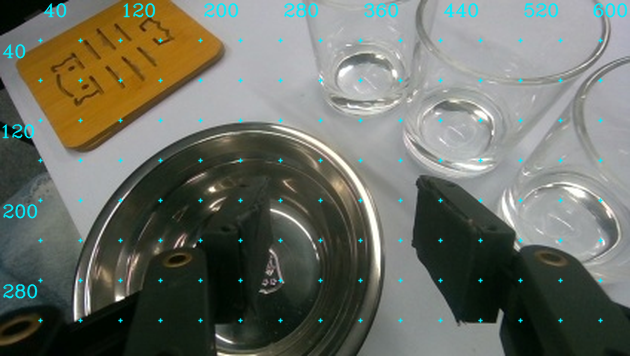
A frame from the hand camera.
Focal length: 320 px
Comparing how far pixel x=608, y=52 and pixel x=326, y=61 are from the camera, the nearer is pixel x=326, y=61.
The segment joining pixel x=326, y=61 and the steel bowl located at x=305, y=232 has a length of 10cm.
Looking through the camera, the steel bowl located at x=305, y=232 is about 18cm away.
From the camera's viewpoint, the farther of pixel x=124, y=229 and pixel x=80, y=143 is pixel x=80, y=143.
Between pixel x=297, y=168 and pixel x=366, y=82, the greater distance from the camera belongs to pixel x=366, y=82.
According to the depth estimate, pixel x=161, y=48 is 27cm from the camera.
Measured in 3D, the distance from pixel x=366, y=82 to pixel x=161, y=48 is 18cm.
